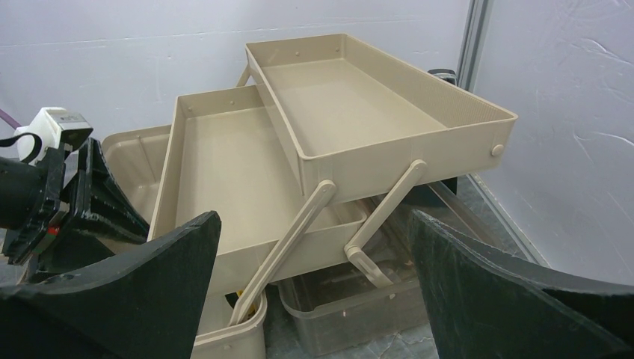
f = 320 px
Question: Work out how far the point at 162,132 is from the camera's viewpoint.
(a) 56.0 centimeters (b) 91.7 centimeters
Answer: (a) 56.0 centimeters

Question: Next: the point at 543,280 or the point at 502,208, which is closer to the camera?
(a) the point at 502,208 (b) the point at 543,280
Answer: (b) the point at 543,280

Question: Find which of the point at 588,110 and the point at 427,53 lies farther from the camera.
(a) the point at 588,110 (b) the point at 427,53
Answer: (b) the point at 427,53

